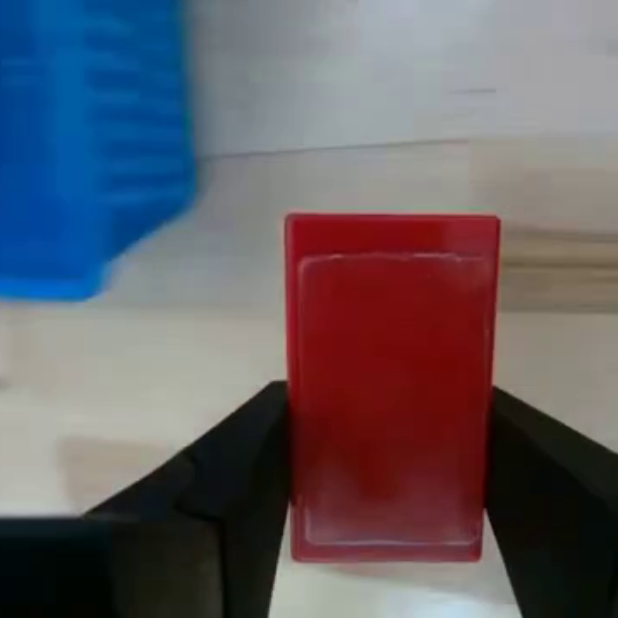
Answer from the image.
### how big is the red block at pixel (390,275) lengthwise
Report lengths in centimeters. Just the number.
5.7

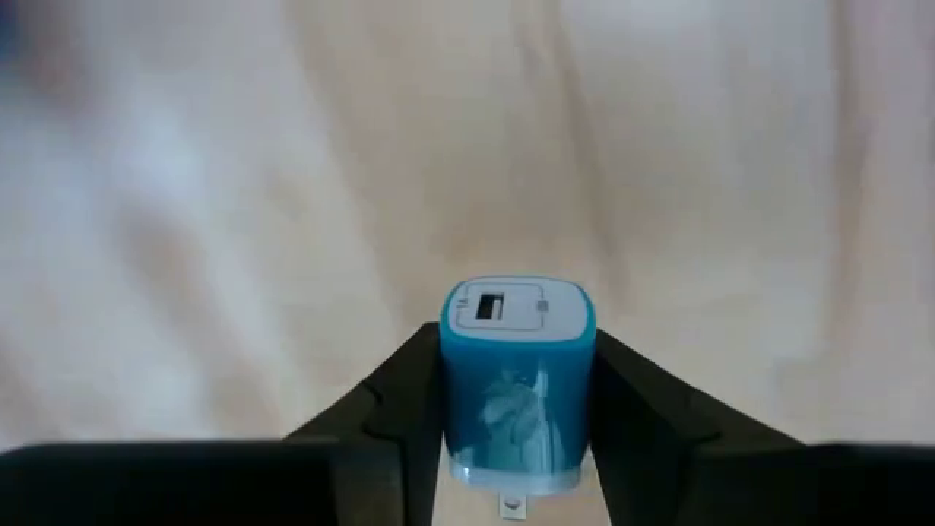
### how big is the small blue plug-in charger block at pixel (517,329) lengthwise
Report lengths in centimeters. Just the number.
4.2

